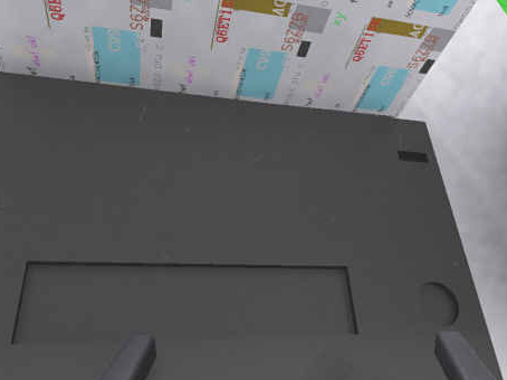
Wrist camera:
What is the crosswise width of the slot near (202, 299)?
28 mm
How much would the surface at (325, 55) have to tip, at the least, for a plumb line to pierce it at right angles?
90 deg
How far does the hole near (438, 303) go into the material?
3 mm
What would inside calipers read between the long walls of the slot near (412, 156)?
6 mm
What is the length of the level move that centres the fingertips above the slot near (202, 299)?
35 mm
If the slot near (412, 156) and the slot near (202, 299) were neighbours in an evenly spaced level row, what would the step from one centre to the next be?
128 mm
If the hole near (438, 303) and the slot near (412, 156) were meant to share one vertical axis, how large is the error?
77 mm
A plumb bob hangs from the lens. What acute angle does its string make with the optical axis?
34 deg
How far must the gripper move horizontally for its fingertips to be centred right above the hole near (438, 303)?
74 mm
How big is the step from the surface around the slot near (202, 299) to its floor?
3 mm
